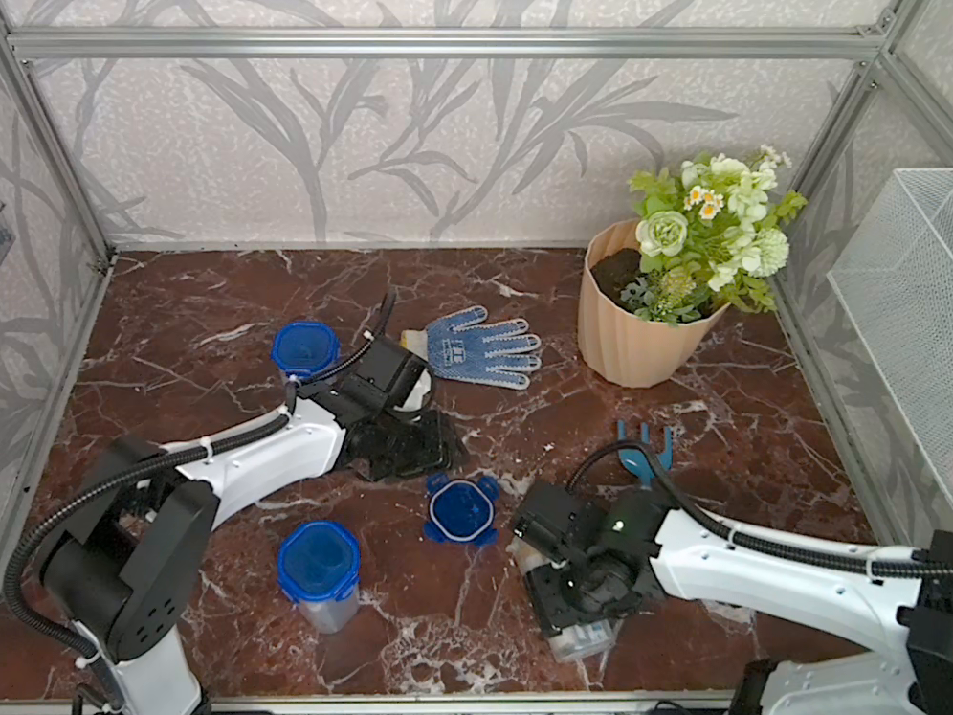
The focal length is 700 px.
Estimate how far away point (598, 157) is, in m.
1.140
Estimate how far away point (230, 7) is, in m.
0.946
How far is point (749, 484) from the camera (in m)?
0.952
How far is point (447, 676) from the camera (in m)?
0.801
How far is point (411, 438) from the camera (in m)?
0.789
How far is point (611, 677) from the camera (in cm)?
80.1
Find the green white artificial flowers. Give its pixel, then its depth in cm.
(711, 232), 87.3 cm
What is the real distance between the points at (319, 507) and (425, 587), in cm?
17.4
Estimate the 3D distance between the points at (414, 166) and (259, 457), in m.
0.704
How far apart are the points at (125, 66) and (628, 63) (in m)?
0.722
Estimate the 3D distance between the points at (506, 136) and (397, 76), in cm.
20.4
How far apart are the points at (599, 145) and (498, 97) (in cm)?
19.1
